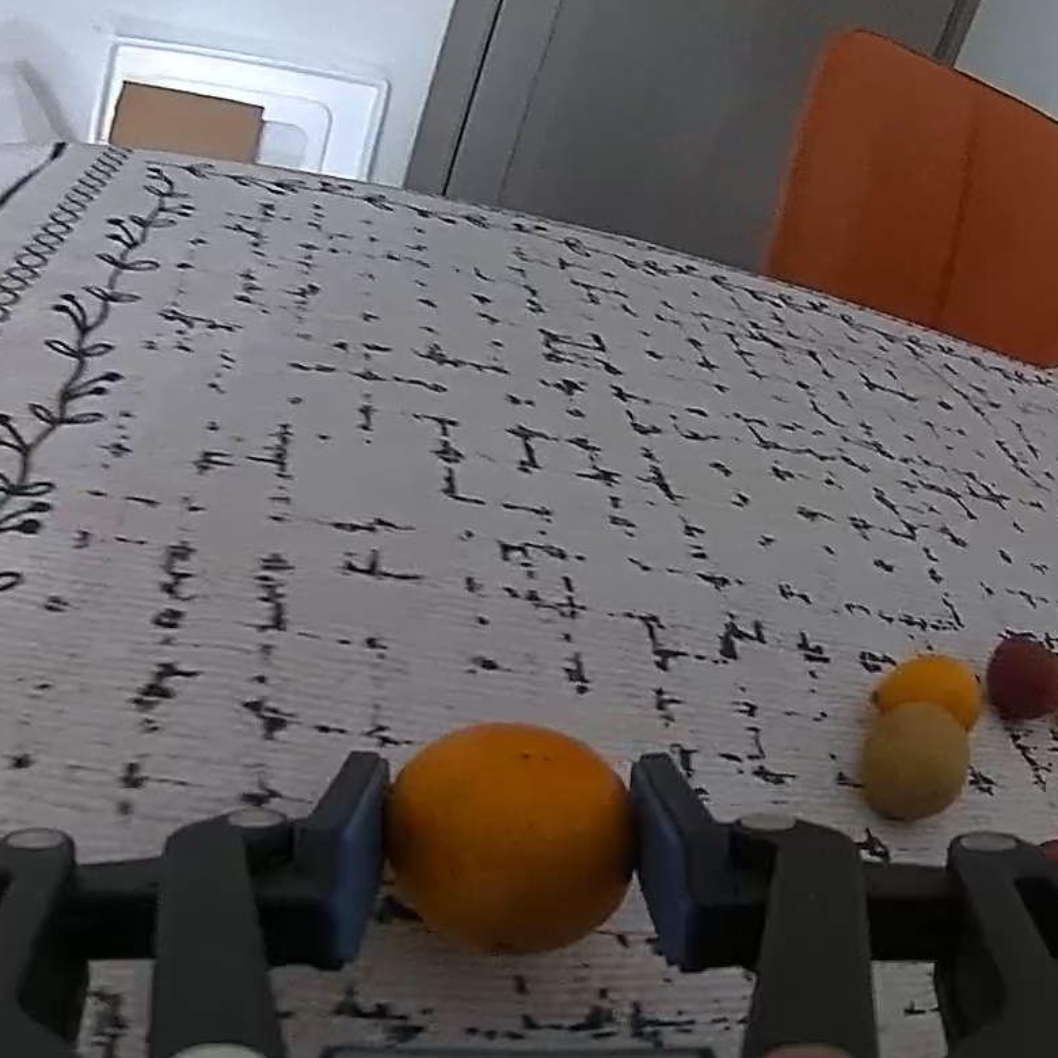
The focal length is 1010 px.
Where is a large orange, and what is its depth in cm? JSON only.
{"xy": [509, 837], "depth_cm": 12.7}
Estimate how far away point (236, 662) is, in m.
0.194
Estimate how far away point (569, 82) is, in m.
1.582
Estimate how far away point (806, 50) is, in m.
1.591
